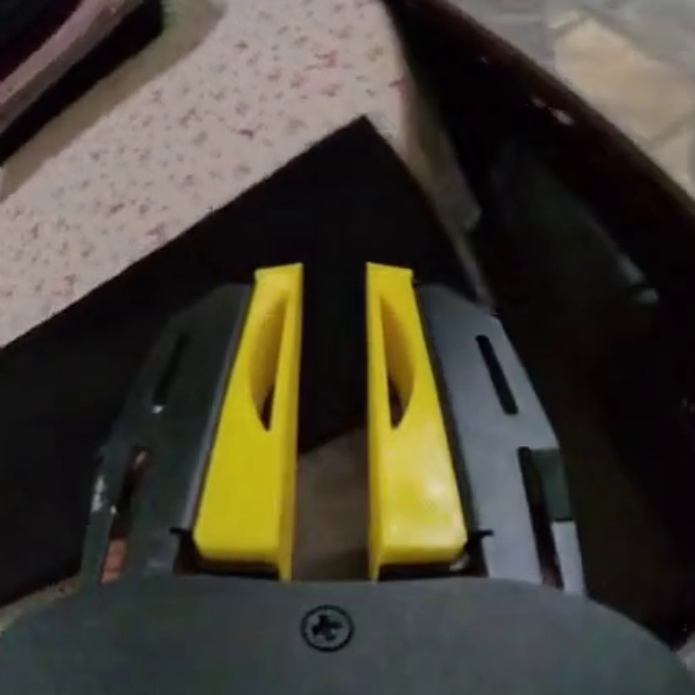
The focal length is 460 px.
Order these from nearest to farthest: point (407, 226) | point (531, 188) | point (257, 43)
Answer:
point (407, 226) < point (257, 43) < point (531, 188)

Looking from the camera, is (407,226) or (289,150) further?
(289,150)

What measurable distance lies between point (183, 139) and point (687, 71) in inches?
17.68

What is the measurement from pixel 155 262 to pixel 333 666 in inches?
13.68

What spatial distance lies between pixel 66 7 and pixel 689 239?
732 mm

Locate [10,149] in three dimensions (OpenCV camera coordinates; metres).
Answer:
(-0.558, -0.308, 0.584)

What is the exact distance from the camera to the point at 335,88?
364 mm

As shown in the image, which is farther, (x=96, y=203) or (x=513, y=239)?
(x=513, y=239)

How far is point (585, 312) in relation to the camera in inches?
28.84

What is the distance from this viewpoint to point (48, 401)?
34.6cm

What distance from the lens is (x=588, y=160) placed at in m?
0.287

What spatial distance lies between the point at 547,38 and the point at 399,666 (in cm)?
36.8

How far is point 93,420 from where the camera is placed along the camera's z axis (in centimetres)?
32.2

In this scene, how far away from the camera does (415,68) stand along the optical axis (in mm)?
362

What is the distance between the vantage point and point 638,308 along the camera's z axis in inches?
25.02

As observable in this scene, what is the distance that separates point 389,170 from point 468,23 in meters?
0.156

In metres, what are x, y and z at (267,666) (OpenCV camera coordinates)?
(-0.009, 0.037, 0.047)

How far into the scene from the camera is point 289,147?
35.9 centimetres

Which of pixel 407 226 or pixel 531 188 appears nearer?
pixel 407 226

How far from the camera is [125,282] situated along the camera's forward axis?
1.142 ft

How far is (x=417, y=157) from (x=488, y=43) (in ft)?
0.379

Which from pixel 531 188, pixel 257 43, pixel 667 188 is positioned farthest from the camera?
pixel 531 188

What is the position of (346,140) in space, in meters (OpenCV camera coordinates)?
(0.000, -0.153, 0.319)
